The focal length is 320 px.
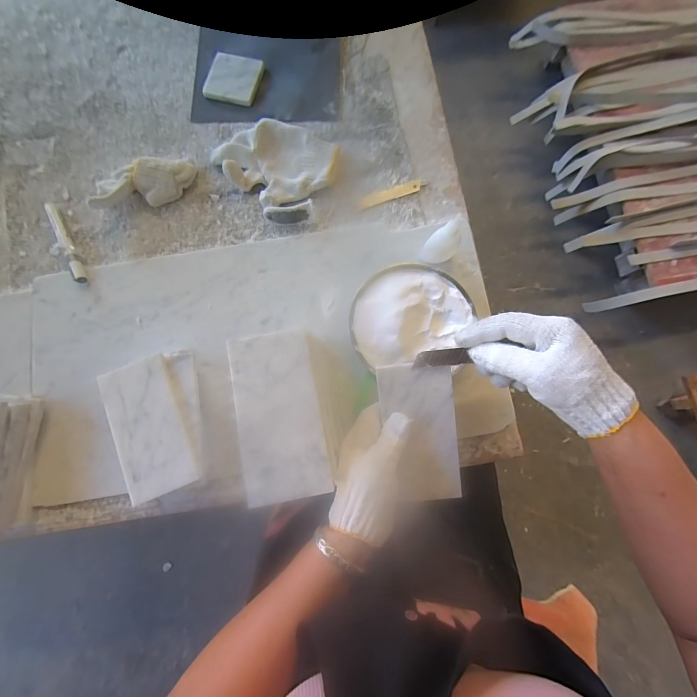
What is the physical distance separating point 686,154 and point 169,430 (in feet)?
5.53

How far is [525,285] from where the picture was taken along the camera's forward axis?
4.293 feet

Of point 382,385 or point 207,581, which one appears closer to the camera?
point 382,385

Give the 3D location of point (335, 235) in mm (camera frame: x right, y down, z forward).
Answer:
(-19, -159, 449)

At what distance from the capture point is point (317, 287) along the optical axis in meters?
0.43

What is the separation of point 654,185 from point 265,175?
4.599 feet

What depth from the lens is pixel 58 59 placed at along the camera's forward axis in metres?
0.51

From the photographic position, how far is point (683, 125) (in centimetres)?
115.7

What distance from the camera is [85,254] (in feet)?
1.49

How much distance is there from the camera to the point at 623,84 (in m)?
1.22

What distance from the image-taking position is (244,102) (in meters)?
0.49

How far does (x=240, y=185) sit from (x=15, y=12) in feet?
1.63

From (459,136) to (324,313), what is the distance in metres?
1.40

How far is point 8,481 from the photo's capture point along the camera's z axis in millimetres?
379

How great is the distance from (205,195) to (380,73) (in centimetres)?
33.4

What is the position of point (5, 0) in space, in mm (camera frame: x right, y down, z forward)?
(-554, -563, 517)

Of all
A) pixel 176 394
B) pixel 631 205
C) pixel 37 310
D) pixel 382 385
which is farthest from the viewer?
pixel 631 205

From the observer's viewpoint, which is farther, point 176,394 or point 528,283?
point 528,283

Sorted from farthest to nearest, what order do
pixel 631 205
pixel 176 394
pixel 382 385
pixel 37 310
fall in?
1. pixel 631 205
2. pixel 37 310
3. pixel 176 394
4. pixel 382 385

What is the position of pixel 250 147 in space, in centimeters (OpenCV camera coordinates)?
(-14.1, -29.1, 46.3)

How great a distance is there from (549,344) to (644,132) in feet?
5.00

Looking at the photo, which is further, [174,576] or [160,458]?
[174,576]

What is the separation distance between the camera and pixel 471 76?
1522mm
